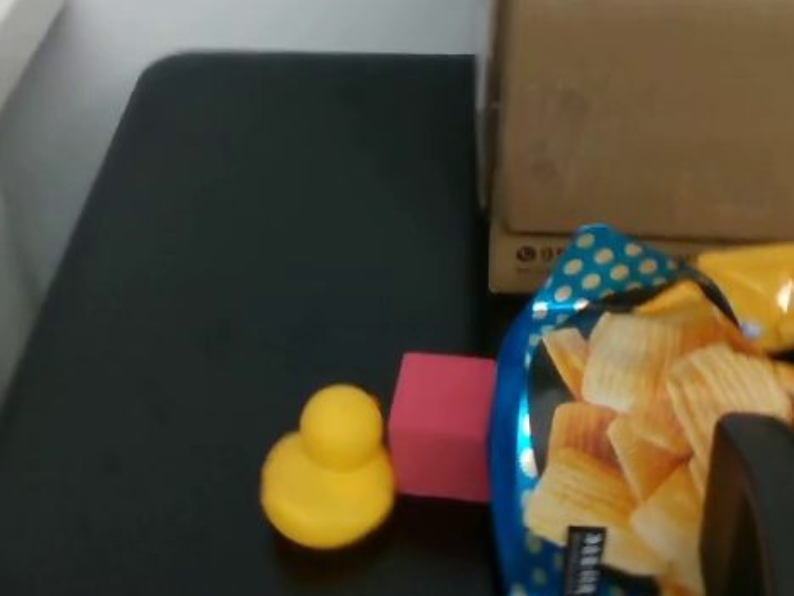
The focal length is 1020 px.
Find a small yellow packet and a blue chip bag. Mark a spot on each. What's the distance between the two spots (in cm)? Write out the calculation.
Small yellow packet: at (791, 294), depth ≈ 33.7 cm
Blue chip bag: at (565, 532), depth ≈ 26.7 cm
Gap across the image ≈ 10.3 cm
Depth gap = 33.7 − 26.7 = 7.0 cm
Distance = √(gap across the image² + depth gap²) = √(10.3² + 7.0²) = 12.5 cm
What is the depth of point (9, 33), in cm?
55.7
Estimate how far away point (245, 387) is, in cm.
39.8
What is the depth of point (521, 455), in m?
0.276
